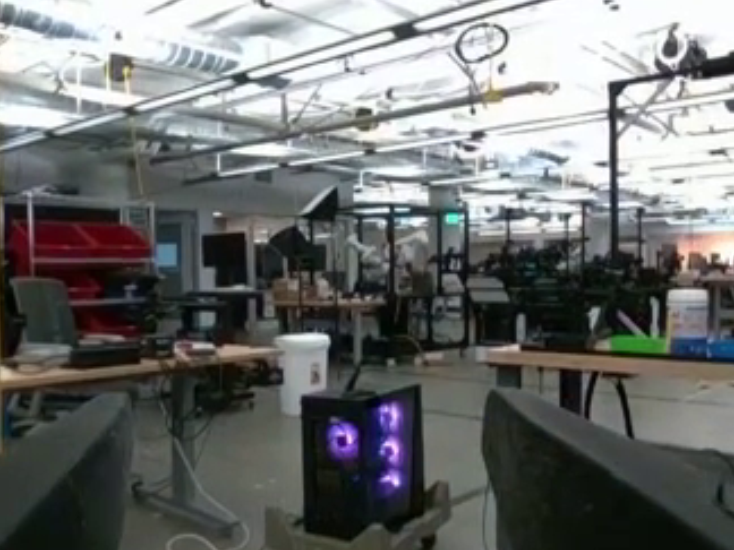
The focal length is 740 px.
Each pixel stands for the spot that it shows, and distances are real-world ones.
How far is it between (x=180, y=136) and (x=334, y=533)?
3.394m

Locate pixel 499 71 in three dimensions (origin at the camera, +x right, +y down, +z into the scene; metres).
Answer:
(0.840, -1.348, 5.115)

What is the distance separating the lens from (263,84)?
16.743ft

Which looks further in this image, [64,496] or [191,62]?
[191,62]

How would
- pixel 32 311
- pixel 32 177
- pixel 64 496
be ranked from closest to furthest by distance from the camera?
pixel 64 496 < pixel 32 311 < pixel 32 177

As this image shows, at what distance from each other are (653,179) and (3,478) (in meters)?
5.066

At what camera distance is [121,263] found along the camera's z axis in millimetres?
4438

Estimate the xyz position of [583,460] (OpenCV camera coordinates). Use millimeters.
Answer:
(23, 21, 86)

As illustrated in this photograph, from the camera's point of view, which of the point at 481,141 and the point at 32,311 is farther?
the point at 481,141

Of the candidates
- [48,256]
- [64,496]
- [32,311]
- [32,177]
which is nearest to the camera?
[64,496]

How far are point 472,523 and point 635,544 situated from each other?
304.7cm

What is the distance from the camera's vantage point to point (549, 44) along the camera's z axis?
16.118 feet

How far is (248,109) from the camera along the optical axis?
5.173 m

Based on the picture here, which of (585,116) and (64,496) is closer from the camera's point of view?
(64,496)

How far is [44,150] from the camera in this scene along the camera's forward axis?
191.01 inches

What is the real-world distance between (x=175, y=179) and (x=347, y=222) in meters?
1.268

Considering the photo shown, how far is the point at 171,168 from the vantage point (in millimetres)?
5104

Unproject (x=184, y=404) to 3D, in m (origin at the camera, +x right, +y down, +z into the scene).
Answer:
(-0.733, 0.517, 2.848)

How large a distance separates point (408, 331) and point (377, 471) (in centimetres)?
268.8

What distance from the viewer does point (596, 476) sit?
83mm

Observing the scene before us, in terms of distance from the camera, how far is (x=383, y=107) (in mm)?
5224

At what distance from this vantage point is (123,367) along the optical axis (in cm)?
254.9

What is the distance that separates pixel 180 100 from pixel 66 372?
9.951 feet
